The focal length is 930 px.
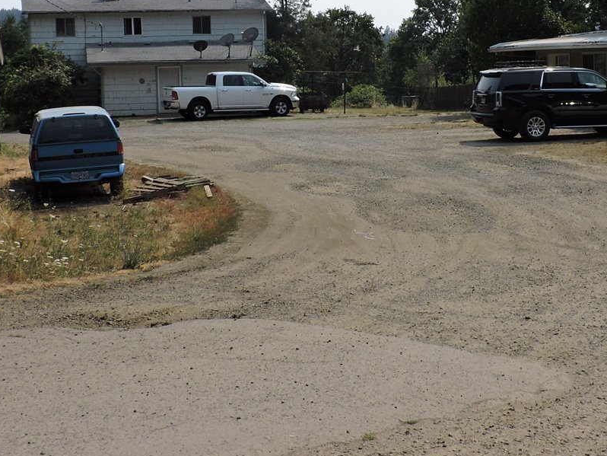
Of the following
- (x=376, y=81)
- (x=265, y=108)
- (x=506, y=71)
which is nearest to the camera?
(x=506, y=71)

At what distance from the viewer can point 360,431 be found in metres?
5.26

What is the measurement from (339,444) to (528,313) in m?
3.28

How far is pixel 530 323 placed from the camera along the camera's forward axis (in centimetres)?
754

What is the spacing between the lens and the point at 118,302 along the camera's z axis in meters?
8.24

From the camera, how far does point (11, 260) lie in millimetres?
9598

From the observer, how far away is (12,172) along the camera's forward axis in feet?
71.2

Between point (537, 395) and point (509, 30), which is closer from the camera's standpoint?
point (537, 395)

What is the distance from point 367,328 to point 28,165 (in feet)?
54.5

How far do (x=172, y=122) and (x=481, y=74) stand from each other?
47.4 feet

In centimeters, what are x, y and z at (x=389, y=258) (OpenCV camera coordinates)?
(96, 32, 1045)

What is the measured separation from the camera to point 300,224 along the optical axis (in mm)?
13075

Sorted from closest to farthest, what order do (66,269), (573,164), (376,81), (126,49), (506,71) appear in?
(66,269) < (573,164) < (506,71) < (126,49) < (376,81)

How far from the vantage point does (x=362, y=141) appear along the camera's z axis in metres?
25.7

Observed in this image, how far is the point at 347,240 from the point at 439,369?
17.9 feet

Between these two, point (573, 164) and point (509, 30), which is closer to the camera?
point (573, 164)

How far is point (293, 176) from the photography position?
60.5 ft

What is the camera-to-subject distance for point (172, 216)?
14.3 m

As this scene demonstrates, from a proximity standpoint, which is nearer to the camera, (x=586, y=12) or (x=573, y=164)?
(x=573, y=164)

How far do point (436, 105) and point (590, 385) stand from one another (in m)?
37.1

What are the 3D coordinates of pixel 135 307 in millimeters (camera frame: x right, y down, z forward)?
(-1405, 642, 8058)

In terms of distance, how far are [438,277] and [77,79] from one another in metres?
38.3

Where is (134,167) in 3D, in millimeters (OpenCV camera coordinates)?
(-3796, -1413, 21235)
